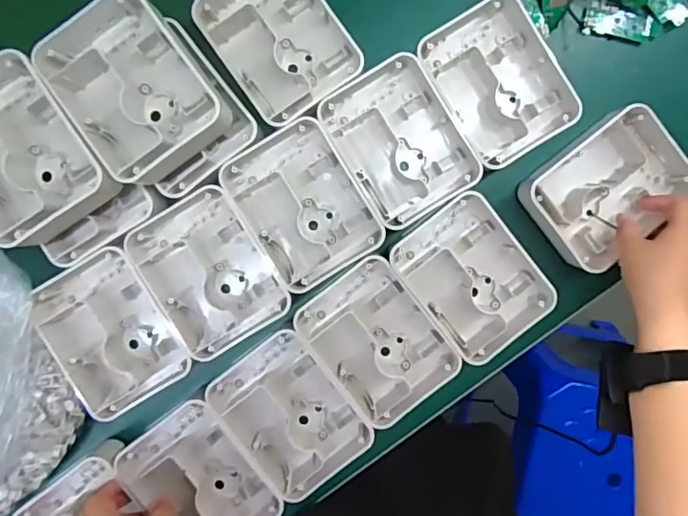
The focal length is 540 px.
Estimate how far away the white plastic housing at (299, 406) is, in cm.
47.5
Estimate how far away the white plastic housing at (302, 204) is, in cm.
47.1
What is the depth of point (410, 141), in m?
0.453
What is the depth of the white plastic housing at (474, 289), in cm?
48.2
